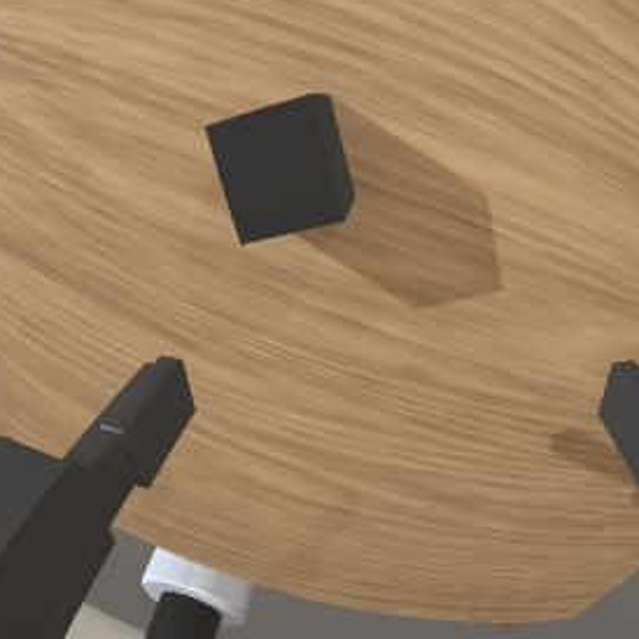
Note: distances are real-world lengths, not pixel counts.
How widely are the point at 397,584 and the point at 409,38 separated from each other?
1.052ft

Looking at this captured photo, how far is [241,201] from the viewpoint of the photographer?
118mm

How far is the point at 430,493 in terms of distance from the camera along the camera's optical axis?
20.9 cm

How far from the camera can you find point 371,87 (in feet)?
0.400

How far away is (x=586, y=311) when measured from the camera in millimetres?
147

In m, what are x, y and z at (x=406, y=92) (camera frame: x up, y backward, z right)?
(0.072, -0.121, 0.026)

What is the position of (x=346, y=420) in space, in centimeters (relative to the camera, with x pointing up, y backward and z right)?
(-4.6, -19.1, 1.1)

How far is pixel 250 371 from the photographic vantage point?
0.610ft

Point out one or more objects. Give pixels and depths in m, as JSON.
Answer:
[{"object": "block", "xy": [283, 169], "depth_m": 0.111}]

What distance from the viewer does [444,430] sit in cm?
18.6

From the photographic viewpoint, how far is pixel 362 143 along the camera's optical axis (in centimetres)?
13.2

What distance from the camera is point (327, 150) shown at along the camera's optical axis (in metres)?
0.108

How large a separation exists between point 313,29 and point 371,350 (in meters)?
0.120

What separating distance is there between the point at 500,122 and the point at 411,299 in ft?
0.233
